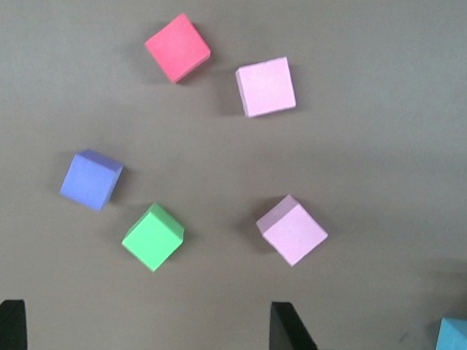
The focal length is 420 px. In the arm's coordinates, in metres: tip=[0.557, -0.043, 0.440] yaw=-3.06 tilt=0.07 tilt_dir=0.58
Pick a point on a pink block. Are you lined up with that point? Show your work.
Pink block: at (178, 47)
Spot straight below the gripper: (186, 174)
Offset right in the picture: about -0.005 m
Offset up in the picture: about 0.170 m
Picture right, in the arm's axes = (cos(yaw), sin(yaw)) = (cos(-3.06), sin(-3.06)) = (-0.997, -0.082)
Picture up, in the arm's axes = (-sin(yaw), cos(yaw)) = (0.082, -0.997)
Move = offset right * picture right + offset up * picture up = -0.005 * (-0.997, -0.082) + 0.170 * (0.082, -0.997) = (0.019, -0.169) m
Target = tip + move = (0.557, -0.043) + (0.019, -0.169) = (0.576, -0.212) m
Distance to move = sqrt(0.019^2 + (-0.169)^2) = 0.170 m
Lined up (within 0.02 m)? 0.170 >= 0.02, so no
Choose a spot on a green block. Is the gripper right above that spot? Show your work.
Green block: at (154, 237)
Spot straight below the gripper: (186, 174)
Offset right in the picture: about -0.042 m
Offset up in the picture: about -0.077 m
Picture right, in the arm's axes = (cos(yaw), sin(yaw)) = (cos(-3.06), sin(-3.06)) = (-0.997, -0.082)
Picture up, in the arm's axes = (-sin(yaw), cos(yaw)) = (0.082, -0.997)
Move = offset right * picture right + offset up * picture up = -0.042 * (-0.997, -0.082) + (-0.077) * (0.082, -0.997) = (0.036, 0.080) m
Target = tip + move = (0.557, -0.043) + (0.036, 0.080) = (0.593, 0.037) m
Distance to move = sqrt(0.036^2 + 0.080^2) = 0.088 m
Lined up (within 0.02 m)? 0.088 >= 0.02, so no
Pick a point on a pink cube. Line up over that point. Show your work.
Pink cube: at (288, 228)
Spot straight below the gripper: (186, 174)
Offset right in the picture: about 0.135 m
Offset up in the picture: about -0.066 m
Picture right, in the arm's axes = (cos(yaw), sin(yaw)) = (cos(-3.06), sin(-3.06)) = (-0.997, -0.082)
Picture up, in the arm's axes = (-sin(yaw), cos(yaw)) = (0.082, -0.997)
Move = offset right * picture right + offset up * picture up = 0.135 * (-0.997, -0.082) + (-0.066) * (0.082, -0.997) = (-0.140, 0.055) m
Target = tip + move = (0.557, -0.043) + (-0.140, 0.055) = (0.417, 0.012) m
Distance to move = sqrt((-0.140)^2 + 0.055^2) = 0.150 m
Lined up before the move (within 0.02 m)? 0.150 >= 0.02, so no
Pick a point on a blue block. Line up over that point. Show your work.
Blue block: at (92, 175)
Spot straight below the gripper: (186, 174)
Offset right in the picture: about -0.123 m
Offset up in the picture: about 0.009 m
Picture right, in the arm's axes = (cos(yaw), sin(yaw)) = (cos(-3.06), sin(-3.06)) = (-0.997, -0.082)
Picture up, in the arm's axes = (-sin(yaw), cos(yaw)) = (0.082, -0.997)
Move = offset right * picture right + offset up * picture up = -0.123 * (-0.997, -0.082) + 0.009 * (0.082, -0.997) = (0.123, 0.001) m
Target = tip + move = (0.557, -0.043) + (0.123, 0.001) = (0.680, -0.042) m
Distance to move = sqrt(0.123^2 + 0.001^2) = 0.123 m
Lined up before the move (within 0.02 m)? 0.123 >= 0.02, so no
